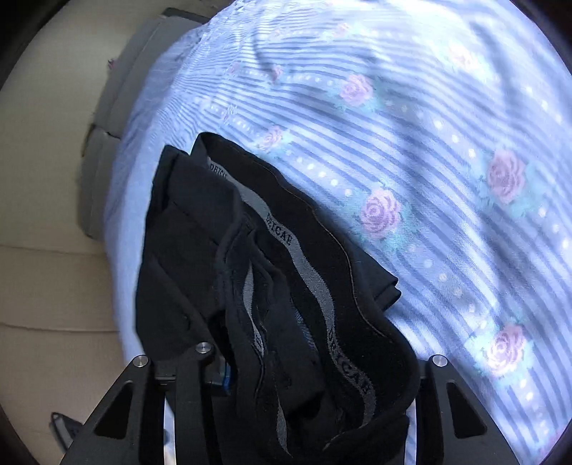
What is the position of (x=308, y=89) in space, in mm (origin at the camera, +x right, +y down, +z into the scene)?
(12, -97, 112)

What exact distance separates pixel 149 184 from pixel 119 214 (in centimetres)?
72.1

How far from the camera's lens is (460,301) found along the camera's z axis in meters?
0.061

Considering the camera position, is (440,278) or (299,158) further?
(299,158)

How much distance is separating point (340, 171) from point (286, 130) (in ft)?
0.172

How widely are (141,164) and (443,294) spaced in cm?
67.6

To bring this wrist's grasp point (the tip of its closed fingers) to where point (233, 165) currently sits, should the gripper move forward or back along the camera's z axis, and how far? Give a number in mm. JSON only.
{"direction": "forward", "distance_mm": 26}

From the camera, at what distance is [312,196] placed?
11.3 cm

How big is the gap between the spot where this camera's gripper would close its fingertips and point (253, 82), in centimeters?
18.5

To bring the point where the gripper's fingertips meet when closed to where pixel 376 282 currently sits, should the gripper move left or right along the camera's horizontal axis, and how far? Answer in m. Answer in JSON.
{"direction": "right", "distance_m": 0.036}

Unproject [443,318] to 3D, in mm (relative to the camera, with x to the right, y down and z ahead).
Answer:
(58, 28, 65)

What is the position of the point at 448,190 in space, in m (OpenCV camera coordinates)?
(0.060, -0.021, 0.066)

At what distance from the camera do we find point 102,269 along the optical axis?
1.637m

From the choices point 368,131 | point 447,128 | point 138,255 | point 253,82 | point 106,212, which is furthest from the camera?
point 106,212

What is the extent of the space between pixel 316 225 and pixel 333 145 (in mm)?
44

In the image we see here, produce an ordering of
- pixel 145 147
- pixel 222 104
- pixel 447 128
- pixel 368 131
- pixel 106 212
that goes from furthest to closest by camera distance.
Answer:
pixel 106 212 > pixel 145 147 > pixel 222 104 > pixel 368 131 > pixel 447 128

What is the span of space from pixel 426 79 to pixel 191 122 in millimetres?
273

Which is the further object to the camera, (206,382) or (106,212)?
(106,212)

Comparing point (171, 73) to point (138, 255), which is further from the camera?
point (171, 73)

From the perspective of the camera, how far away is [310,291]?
10.4 centimetres

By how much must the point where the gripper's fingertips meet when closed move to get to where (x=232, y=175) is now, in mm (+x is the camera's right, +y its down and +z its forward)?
(-44, -89, 27)

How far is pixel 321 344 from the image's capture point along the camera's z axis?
0.317ft

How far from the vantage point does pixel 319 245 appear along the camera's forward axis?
0.105 meters

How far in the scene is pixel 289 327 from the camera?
0.106 m

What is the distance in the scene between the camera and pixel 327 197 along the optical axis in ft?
0.350

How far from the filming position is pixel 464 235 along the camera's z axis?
0.062m

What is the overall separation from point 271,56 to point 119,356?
1.993m
